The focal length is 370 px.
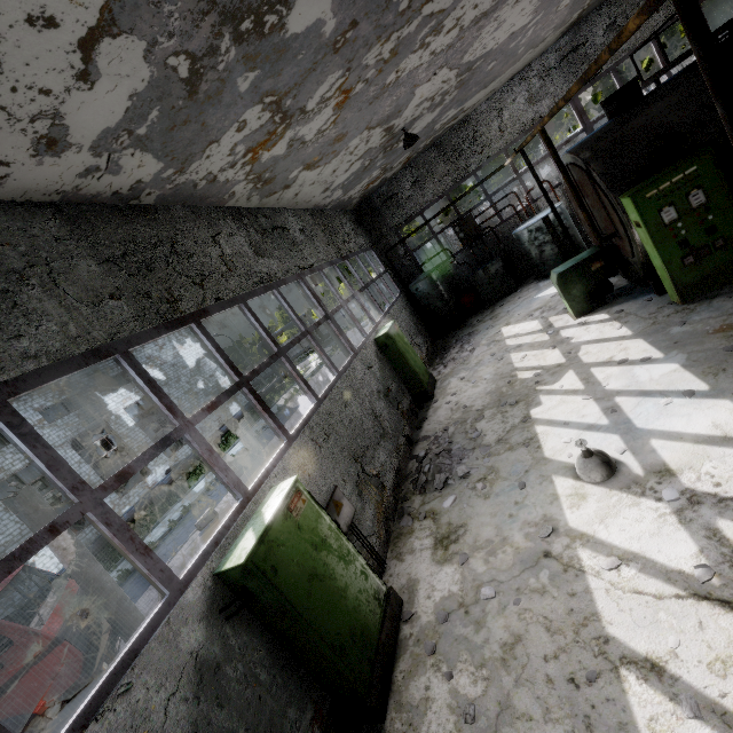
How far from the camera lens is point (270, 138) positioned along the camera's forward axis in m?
6.33

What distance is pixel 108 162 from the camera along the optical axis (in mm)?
4395

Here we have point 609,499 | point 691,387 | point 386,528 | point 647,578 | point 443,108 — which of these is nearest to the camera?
point 647,578

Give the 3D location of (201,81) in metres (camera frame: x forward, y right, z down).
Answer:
(4.21, -1.90, -3.27)

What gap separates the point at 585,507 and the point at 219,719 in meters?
4.61

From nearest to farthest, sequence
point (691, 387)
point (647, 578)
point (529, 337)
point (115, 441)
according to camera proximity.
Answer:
point (647, 578)
point (691, 387)
point (529, 337)
point (115, 441)

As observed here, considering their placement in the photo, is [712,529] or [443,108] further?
[443,108]

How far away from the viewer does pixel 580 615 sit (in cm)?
376

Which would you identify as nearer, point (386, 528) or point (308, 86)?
point (308, 86)

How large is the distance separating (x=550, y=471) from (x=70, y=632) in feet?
28.7

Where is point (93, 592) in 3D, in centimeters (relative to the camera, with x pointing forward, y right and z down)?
(738, -550, 455)

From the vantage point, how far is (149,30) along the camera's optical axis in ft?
10.8

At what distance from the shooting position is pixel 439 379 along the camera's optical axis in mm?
12133

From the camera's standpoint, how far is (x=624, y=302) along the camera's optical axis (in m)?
8.84

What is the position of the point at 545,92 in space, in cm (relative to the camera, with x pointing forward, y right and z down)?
(1359, 664, -1017)

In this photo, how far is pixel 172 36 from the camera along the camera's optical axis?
348 cm

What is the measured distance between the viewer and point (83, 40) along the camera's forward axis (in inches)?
119

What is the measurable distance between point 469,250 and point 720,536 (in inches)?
567

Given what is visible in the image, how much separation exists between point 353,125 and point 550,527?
8.59 meters

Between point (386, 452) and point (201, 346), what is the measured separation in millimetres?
34419

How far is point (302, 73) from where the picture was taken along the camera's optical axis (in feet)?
17.4

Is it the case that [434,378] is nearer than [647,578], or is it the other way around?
[647,578]

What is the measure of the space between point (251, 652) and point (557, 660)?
3.03 metres
